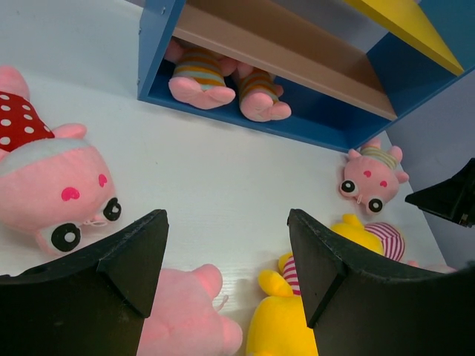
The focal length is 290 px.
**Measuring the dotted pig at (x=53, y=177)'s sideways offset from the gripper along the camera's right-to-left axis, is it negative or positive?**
positive

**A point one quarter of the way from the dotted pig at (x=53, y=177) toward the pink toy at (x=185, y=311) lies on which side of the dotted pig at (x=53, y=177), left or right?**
right

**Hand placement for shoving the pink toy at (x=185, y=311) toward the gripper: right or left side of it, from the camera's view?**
left

